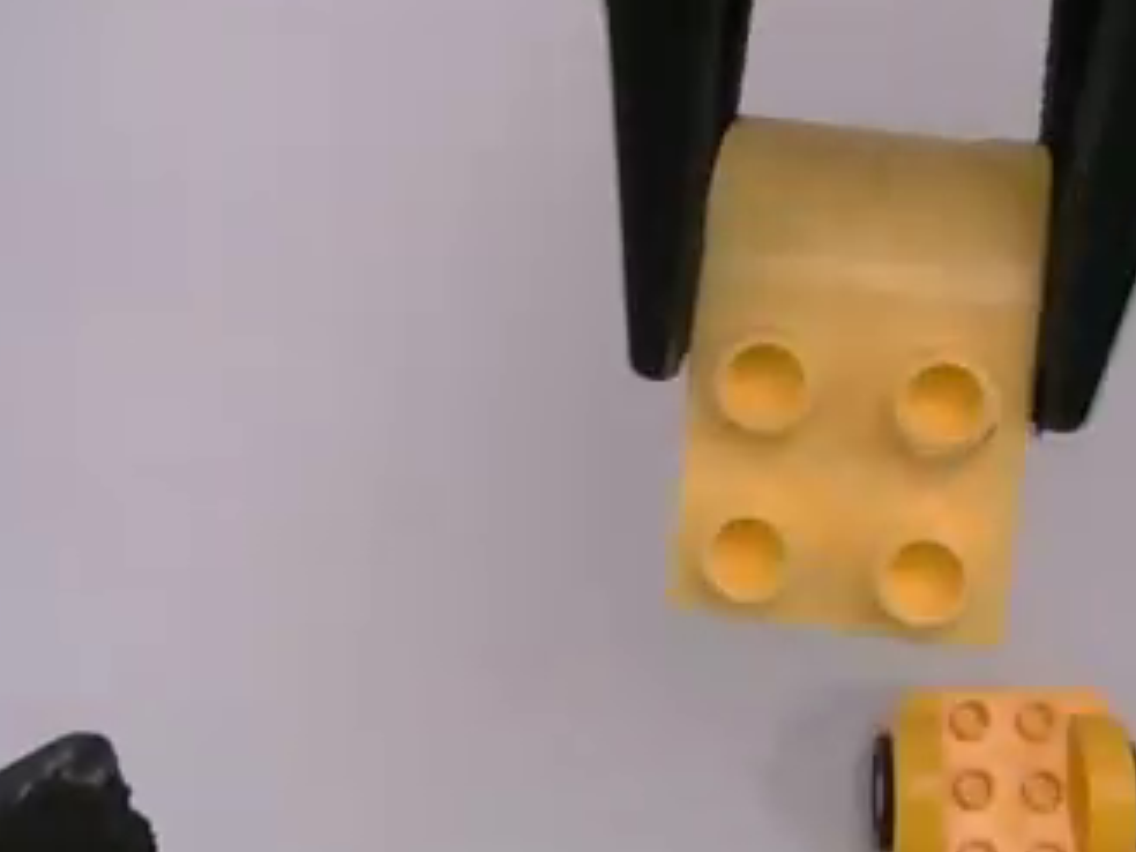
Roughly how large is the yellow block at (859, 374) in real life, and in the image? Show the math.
Real size ≈ 4.7 cm
Edges: (835, 625), (883, 133)
Apparent size = √((883 − 835)² + (625 − 133)²) = 494 px
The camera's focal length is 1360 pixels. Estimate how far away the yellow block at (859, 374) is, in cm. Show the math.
Distance = focal length × real size / apparent size = 1360 × 4.7 / 494 = 12.9 cm
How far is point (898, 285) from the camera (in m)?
0.123
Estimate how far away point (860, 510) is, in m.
0.123
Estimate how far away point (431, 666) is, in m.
0.352
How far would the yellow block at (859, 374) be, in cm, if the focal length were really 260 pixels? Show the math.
Distance = focal length × real size / apparent size = 260 × 4.7 / 494 = 2.5 cm
